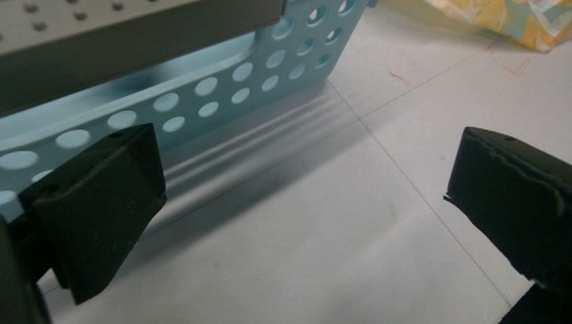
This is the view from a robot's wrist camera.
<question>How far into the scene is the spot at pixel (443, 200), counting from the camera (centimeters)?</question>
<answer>It's about 14.4cm away.</answer>
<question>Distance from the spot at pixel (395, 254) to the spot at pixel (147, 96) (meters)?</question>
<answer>The distance is about 0.117m.</answer>
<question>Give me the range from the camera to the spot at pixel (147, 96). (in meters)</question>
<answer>Estimated at 0.090m.</answer>
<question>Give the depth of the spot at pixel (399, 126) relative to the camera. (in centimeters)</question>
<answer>Roughly 15.9cm.</answer>
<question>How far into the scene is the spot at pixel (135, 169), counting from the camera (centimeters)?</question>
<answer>The spot at pixel (135, 169) sits about 7.2cm away.</answer>
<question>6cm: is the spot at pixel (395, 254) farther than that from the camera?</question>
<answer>yes</answer>
